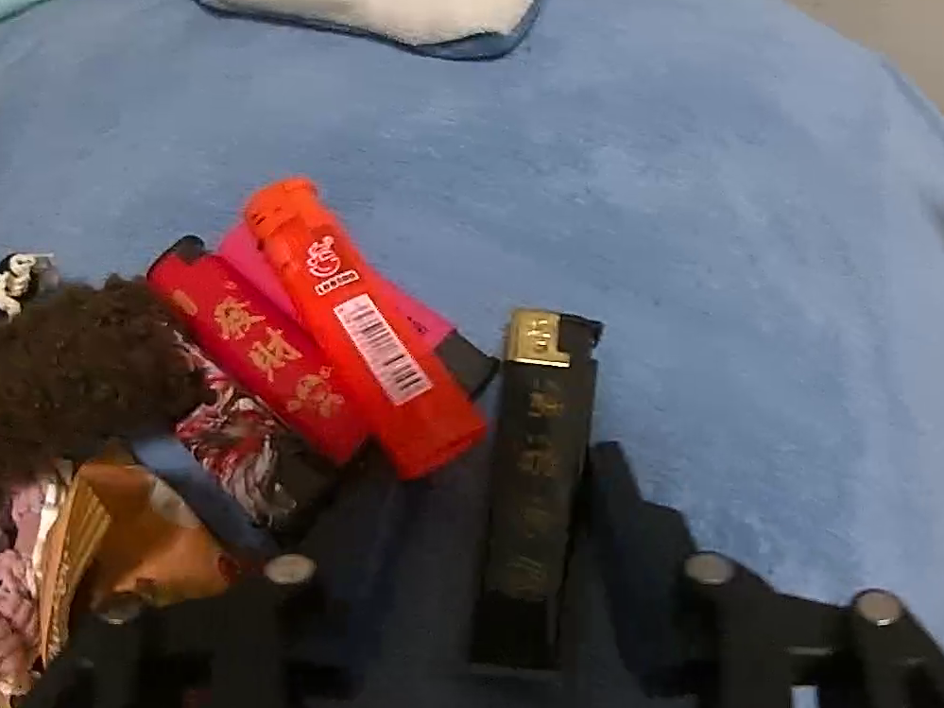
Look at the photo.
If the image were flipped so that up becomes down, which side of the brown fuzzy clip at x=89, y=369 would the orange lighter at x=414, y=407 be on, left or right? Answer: right
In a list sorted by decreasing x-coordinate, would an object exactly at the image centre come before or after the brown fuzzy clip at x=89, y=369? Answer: before
